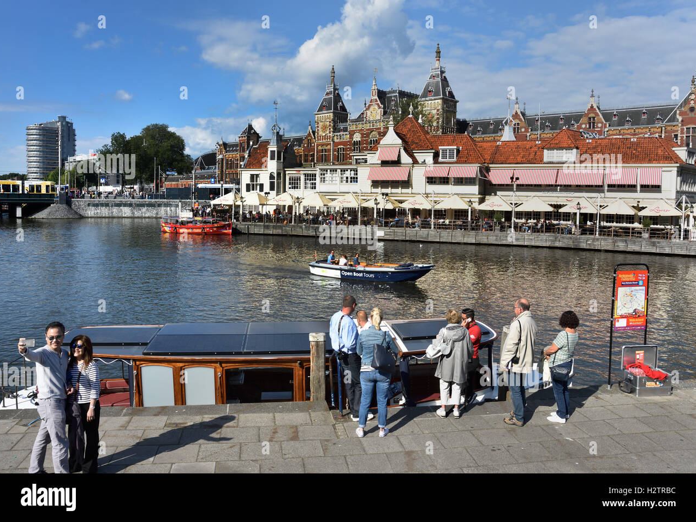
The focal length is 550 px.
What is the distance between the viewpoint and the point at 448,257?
4862 centimetres

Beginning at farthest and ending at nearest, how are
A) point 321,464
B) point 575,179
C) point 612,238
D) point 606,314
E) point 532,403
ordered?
point 575,179 → point 612,238 → point 606,314 → point 532,403 → point 321,464

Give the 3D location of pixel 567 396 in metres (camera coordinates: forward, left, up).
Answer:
(9.95, -3.96, -2.44)

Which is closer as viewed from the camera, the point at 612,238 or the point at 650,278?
the point at 650,278

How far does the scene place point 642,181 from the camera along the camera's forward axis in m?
57.9

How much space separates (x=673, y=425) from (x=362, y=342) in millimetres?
5868

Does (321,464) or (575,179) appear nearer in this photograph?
(321,464)

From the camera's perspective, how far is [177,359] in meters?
11.6

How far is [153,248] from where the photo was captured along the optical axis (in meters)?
56.1

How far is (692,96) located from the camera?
79536 mm

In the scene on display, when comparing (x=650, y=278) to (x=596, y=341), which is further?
(x=650, y=278)

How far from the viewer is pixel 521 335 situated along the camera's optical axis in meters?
9.77

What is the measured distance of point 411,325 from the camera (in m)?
13.2

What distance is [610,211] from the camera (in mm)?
54892

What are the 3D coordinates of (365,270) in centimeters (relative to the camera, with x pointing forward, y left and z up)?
(3544, -112, -58)

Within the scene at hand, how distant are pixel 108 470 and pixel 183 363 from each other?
3.67m

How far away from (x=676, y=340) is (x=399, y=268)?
16.2m

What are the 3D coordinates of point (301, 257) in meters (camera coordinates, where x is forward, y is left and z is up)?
(49.41, 4.20, 0.32)

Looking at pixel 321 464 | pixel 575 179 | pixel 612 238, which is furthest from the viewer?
pixel 575 179

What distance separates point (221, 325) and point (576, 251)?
46.4 m

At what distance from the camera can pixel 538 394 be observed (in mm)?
11631

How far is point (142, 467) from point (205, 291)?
25.5m
